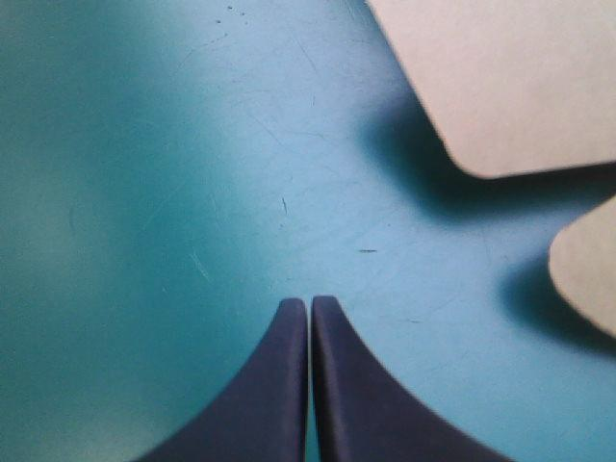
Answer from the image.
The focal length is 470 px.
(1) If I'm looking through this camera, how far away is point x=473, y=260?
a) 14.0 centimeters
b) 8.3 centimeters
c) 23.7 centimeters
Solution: c) 23.7 centimeters
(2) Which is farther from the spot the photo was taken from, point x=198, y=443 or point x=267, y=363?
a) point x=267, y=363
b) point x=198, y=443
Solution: a) point x=267, y=363
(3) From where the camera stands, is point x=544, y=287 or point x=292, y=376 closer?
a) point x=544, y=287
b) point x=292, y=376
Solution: b) point x=292, y=376
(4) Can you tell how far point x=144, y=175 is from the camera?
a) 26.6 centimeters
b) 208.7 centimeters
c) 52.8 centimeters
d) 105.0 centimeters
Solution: a) 26.6 centimeters
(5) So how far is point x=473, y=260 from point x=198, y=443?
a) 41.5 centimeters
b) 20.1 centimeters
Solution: b) 20.1 centimeters
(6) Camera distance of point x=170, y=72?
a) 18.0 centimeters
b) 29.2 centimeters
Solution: b) 29.2 centimeters
